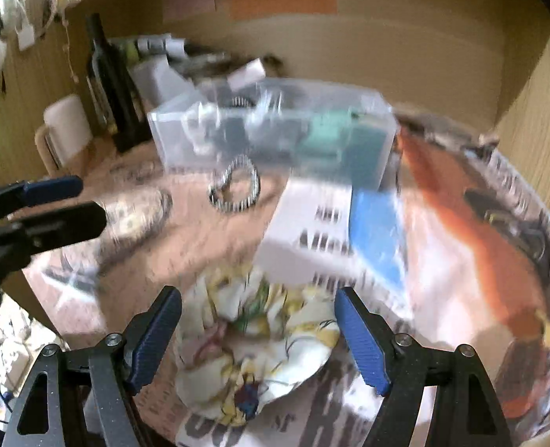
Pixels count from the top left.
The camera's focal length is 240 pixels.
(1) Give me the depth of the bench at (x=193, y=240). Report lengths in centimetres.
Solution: Roughly 18 cm from the viewpoint.
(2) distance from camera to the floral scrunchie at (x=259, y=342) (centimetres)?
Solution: The camera is 11 cm from the floral scrunchie at (x=259, y=342).
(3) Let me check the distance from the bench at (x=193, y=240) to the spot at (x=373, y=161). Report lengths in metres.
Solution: ~0.17 m
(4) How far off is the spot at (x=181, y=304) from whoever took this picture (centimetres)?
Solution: Estimated at 11 cm.
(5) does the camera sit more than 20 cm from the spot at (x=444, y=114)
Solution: yes
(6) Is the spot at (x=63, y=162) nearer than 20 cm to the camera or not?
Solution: no
